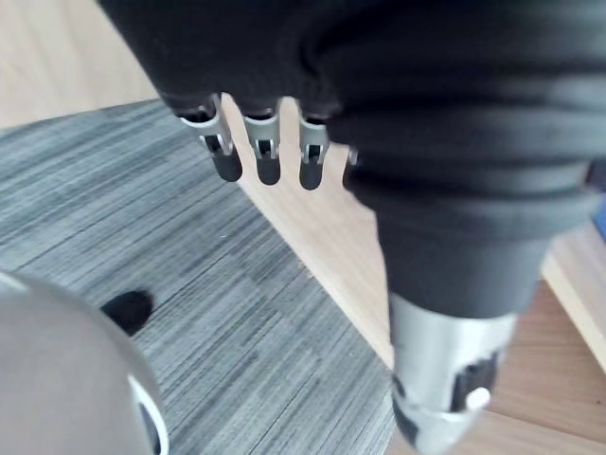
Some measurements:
Looking at this photo, would you say the surface at [272, 181] is nearer to the camera than the surface at [307, 306]? Return a boolean.
Answer:
true
Find the depth of the surface at [216, 438]. Answer in inches. Leave out the unit.
Answer:
20.2
How far is the surface at [26, 319] from me, looking through this camera? Answer in inches. Leave out the unit.
Answer:
6.3
Please tell me the depth of the surface at [93, 45] as seen from the camera. Answer in inches. Leave out the unit.
Answer:
14.0
Range to the surface at [468, 434]? Answer in inches. Leave out the unit.
Answer:
20.5
How far away from the viewer does the surface at [214, 263] sit? Answer in inches. Leave out the unit.
Answer:
22.6
